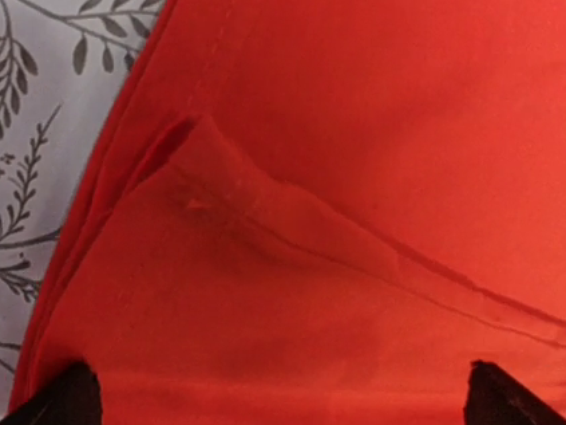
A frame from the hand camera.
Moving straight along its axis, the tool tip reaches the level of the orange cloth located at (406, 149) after 50 mm.
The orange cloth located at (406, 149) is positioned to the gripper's right.
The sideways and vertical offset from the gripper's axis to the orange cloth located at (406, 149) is 34 mm right and 37 mm up.
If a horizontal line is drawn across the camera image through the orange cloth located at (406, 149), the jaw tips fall below it.
